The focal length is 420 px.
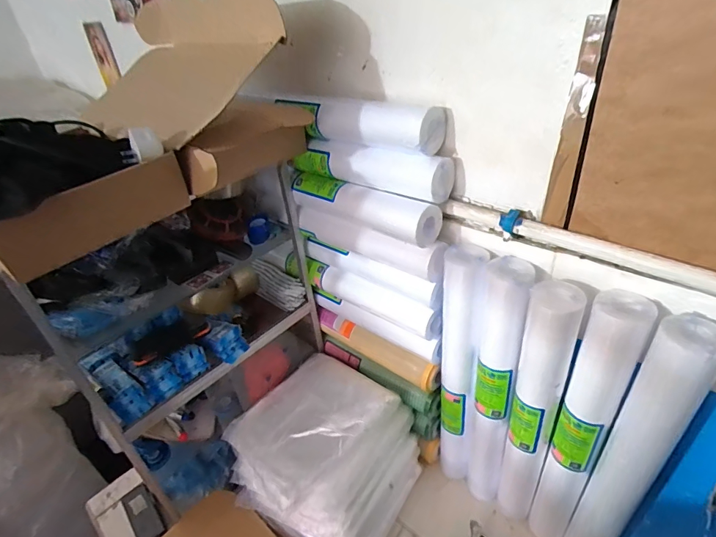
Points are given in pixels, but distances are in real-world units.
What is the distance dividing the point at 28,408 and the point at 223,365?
23.13 inches

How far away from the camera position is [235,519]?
73.8 cm

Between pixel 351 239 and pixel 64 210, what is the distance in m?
0.378

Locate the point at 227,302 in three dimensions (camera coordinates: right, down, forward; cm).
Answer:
(-26.5, 6.9, 84.7)

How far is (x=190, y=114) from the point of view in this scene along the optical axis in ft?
2.642

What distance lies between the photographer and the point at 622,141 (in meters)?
0.420

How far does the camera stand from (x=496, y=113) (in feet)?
1.685

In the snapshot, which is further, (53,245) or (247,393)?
(247,393)

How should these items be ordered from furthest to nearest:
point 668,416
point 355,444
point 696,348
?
point 355,444 > point 668,416 > point 696,348

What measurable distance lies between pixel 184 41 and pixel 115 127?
0.209 m

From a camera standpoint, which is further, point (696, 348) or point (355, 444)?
point (355, 444)

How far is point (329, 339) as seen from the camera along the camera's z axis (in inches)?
36.27

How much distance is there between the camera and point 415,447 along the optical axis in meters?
0.799

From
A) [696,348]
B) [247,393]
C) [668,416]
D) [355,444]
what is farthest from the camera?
[247,393]

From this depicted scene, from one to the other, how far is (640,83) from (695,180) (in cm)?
10.6

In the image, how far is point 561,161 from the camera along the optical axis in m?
0.480

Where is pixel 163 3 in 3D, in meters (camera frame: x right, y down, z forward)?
(-0.310, -0.423, 0.676)

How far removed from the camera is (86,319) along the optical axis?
59.6cm

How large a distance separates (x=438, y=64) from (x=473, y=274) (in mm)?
272

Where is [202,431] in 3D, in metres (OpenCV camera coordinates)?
(-0.302, 0.317, 0.808)

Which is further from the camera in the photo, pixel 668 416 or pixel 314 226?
pixel 314 226

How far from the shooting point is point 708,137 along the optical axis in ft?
1.237

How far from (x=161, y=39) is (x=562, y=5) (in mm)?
615
